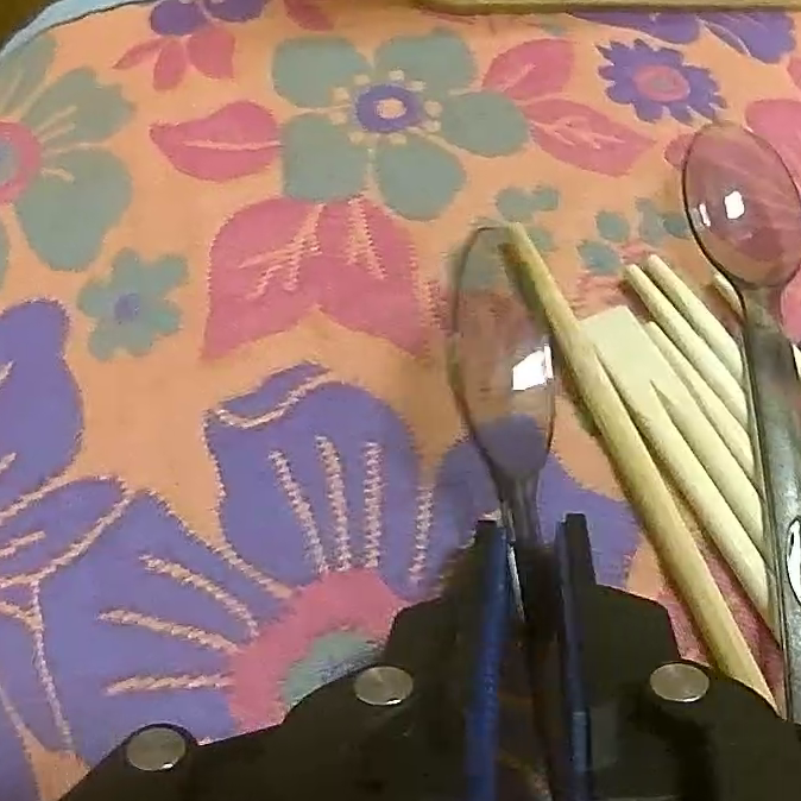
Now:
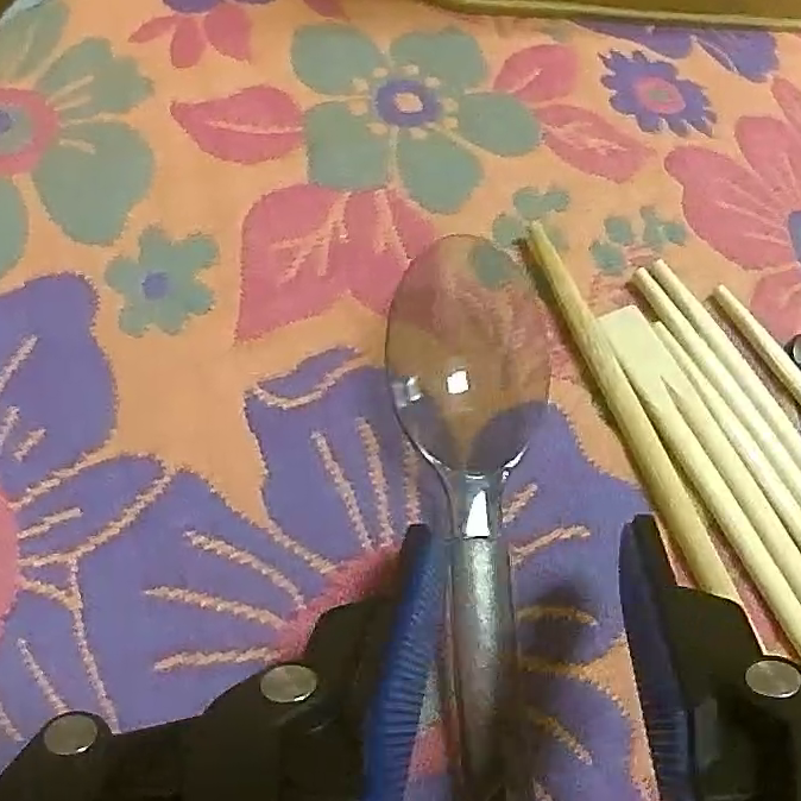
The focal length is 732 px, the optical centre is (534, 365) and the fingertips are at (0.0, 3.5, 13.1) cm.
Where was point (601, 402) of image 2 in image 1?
[583, 410]
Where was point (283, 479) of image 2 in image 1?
[239, 500]
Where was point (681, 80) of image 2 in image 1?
[687, 66]
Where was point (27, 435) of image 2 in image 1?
out of view
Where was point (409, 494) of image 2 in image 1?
[371, 516]
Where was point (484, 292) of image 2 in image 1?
[461, 300]
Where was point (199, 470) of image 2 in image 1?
[157, 491]
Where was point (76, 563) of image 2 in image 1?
[38, 585]
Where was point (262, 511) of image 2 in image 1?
[217, 533]
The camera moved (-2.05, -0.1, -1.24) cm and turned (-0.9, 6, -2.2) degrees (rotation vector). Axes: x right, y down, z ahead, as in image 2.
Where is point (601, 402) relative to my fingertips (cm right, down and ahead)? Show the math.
In image 1: (583, 410)
Lens distortion: small
With the camera's turn undone = (583, 410) rotated by (0.9, -6, 2.2) degrees = (505, 399)
Disparity in x = 505 - 601 = -96 px
Pixels from centre = 505 - 534 = -29 px
Depth = (focal length · move right - pixels from centre · move ahead) / disparity = (732 · (-2.05) - (-29) · (-1.24)) / (-96) = (-1500.6 - 35.96) / (-96) = -1536.56 / (-96) = 16.0 cm
Right of the camera = (x - centre x) · depth / focal length = (601 - 534) · 16.0 / 732 = 1.5 cm
Down from the camera = (y - centre y) · depth / focal length = (402 - 365) · 16.0 / 732 = 0.8 cm
From the fingertips = (right, down, depth) - fingertips = (1.5, 0.8, 16.0) - (0.0, 3.5, 13.1) = (1.5, -2.7, 2.9) cm
Between the fingers? no
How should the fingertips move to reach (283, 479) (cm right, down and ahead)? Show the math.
In image 1: (239, 500)
Lens distortion: noticeable, but triangulation still works here
With the camera's turn undone = (239, 500) rotated by (0.9, -6, 2.2) degrees = (141, 481)
Disparity in x = 141 - 283 = -142 px
Pixels from centre = 141 - 534 = -393 px
Depth = (focal length · move right - pixels from centre · move ahead) / disparity = (732 · (-2.05) - (-393) · (-1.24)) / (-142) = (-1500.6 - 487.32) / (-142) = -1987.92 / (-142) = 14.0 cm
Right of the camera ≈ -5.0 cm
Down from the camera ≈ 2.3 cm
From the fingertips = (right, down, depth) - fingertips = (-5.0, 2.3, 14.0) - (0.0, 3.5, 13.1) = (-5.0, -1.2, 0.9) cm
Between the fingers? no
